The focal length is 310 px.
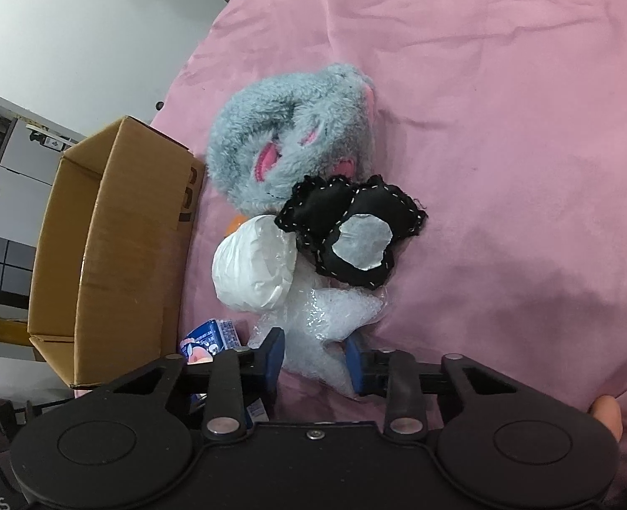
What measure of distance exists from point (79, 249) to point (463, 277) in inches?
13.91

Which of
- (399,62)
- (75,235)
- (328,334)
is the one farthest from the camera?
(75,235)

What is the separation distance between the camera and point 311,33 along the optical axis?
0.744 ft

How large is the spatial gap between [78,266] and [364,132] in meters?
0.317

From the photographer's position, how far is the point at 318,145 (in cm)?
12.8

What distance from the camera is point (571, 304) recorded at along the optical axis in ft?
0.332

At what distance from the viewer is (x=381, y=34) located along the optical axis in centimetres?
18.5

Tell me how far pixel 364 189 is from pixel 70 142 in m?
1.519

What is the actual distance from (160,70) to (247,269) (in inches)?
53.85

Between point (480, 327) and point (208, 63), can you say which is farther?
point (208, 63)

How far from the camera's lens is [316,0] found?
23.5 centimetres

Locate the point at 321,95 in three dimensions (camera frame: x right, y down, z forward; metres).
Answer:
(0.004, -0.074, 0.131)

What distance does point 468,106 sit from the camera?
0.145 m

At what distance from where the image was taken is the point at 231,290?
0.426 feet

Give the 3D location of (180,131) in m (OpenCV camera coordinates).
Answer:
(-0.142, -0.132, 0.295)

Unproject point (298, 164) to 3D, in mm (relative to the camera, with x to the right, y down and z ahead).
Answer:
(-6, -39, 131)

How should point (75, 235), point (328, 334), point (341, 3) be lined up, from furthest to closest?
point (75, 235) → point (341, 3) → point (328, 334)

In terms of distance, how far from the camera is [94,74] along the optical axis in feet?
2.695

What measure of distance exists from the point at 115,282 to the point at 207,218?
0.090 meters

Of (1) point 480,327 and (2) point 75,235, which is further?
(2) point 75,235

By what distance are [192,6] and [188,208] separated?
4.603ft

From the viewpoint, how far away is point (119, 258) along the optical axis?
0.603 ft

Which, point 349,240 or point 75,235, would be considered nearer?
point 349,240
